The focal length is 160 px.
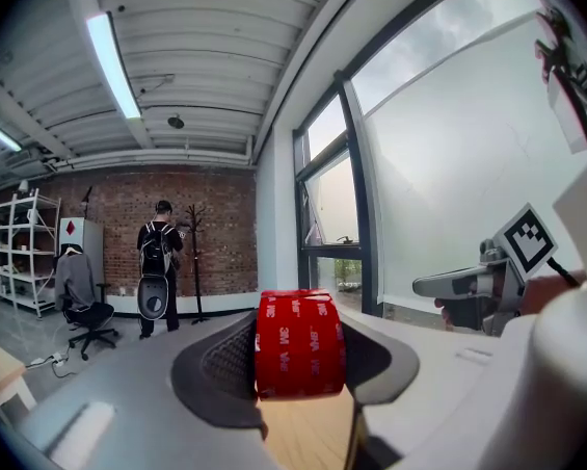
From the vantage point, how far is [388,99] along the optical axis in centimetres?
73.0

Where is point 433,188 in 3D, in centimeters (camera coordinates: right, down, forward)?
(68.6, -22.5, 59.9)

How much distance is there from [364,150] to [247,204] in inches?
85.34

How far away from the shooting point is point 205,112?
161.1cm

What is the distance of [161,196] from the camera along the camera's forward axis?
2044 millimetres

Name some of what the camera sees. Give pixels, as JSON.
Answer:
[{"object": "tape roll", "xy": [300, 344]}]

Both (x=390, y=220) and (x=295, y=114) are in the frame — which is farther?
(x=295, y=114)

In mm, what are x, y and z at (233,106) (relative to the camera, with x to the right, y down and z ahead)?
(-777, -1661, 1607)

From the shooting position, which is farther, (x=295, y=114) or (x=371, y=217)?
(x=295, y=114)

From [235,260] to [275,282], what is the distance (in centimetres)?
117.2

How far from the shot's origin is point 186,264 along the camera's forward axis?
2.180 meters

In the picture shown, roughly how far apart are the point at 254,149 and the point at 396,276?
265.5cm

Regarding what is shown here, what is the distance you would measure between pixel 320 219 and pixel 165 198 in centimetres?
242.6

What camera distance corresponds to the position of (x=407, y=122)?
2.155ft

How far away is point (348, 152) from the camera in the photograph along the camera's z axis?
3.668ft

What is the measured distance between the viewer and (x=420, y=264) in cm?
68.0

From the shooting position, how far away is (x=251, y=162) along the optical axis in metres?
2.468
